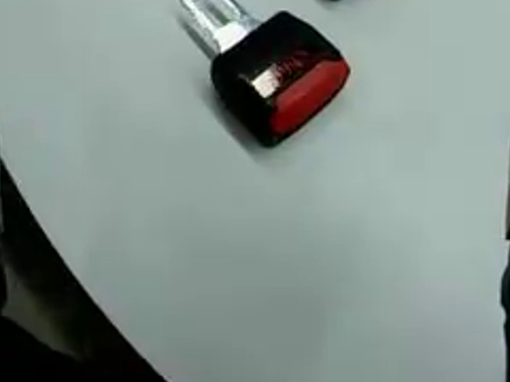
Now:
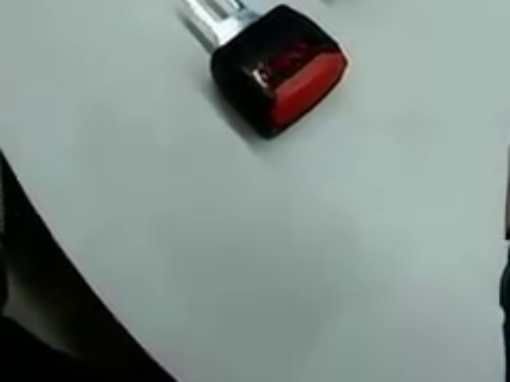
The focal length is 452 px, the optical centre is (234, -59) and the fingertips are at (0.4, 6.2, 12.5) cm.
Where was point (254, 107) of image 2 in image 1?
[254, 115]
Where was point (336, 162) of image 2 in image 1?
[340, 167]
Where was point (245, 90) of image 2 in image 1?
[246, 98]
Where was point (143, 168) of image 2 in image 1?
[139, 179]
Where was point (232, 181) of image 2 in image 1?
[231, 192]
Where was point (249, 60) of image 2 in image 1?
[250, 67]
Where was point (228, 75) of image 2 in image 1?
[228, 82]
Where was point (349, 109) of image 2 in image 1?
[352, 113]
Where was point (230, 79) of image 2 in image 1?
[230, 87]
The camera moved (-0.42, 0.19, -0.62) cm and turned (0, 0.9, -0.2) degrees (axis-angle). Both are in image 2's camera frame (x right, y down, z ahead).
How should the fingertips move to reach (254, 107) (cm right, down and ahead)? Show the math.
Match in image 1: (254, 115)
Lens distortion: small
With the camera's turn undone = (254, 115) rotated by (0, -0.9, 0.2) degrees = (246, 115)
Shift in x = 246 - 254 = -8 px, too small to triangulate
Depth ≈ 19.8 cm
Right of the camera ≈ 0.9 cm
Down from the camera ≈ 7.7 cm
Offset = (right, down, depth) - fingertips = (0.9, 7.7, 19.8) - (0.4, 6.2, 12.5) = (0.5, 1.5, 7.3) cm
Between the fingers? no
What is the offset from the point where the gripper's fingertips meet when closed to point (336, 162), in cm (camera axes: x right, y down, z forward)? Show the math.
Match in image 1: (340, 167)
Lens distortion: too large to triangulate
Depth ≈ 19.5 cm
Right of the camera ≈ 5.0 cm
Down from the camera ≈ 10.7 cm
Offset = (right, down, depth) - fingertips = (5.0, 10.7, 19.5) - (0.4, 6.2, 12.5) = (4.6, 4.5, 7.0) cm
Between the fingers? no
